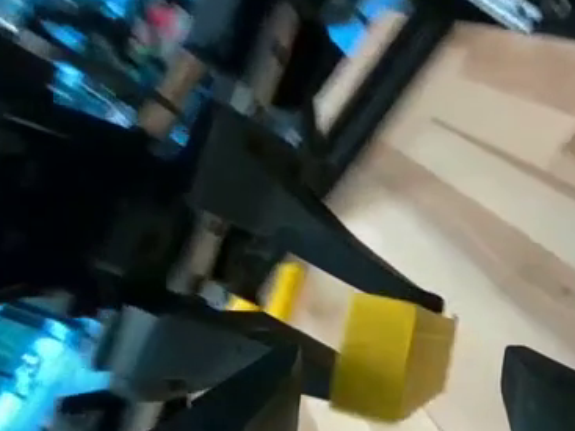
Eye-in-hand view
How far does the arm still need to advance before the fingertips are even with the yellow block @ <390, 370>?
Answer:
Around 1.1 cm to go.
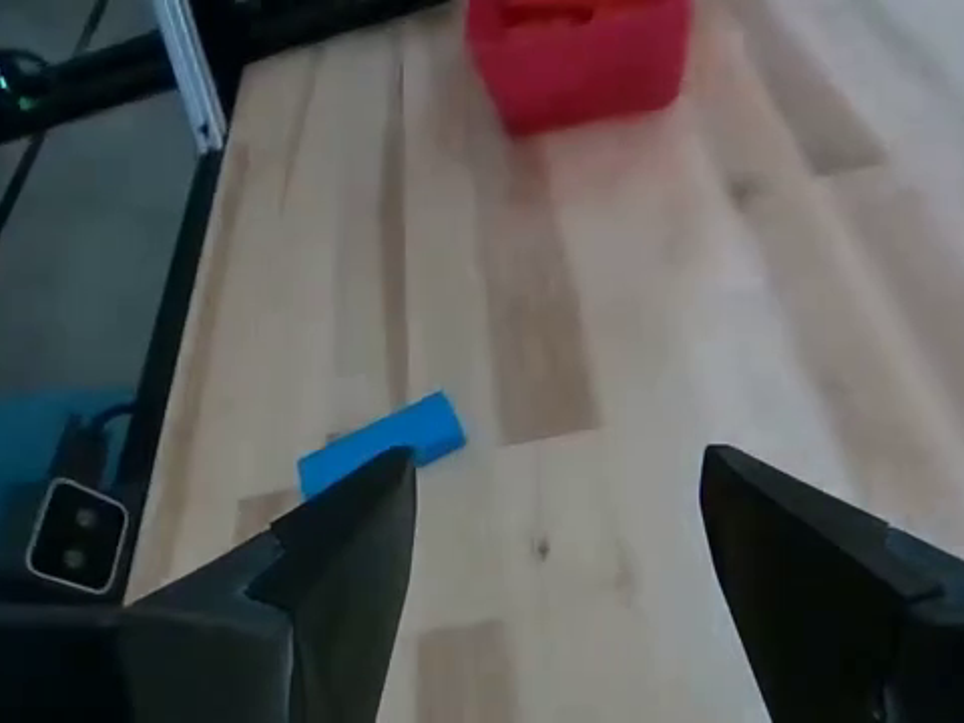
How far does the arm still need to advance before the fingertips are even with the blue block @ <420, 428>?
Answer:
Around 16.8 cm to go.
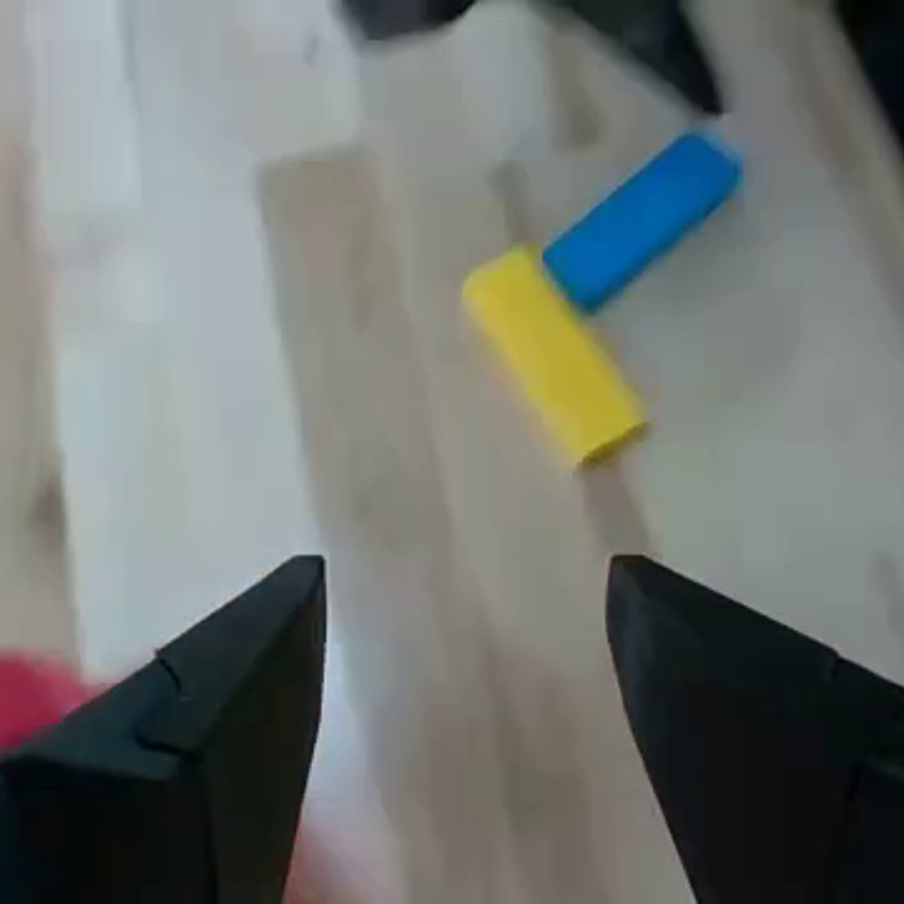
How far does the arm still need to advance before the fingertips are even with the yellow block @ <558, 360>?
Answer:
Around 16.6 cm to go.
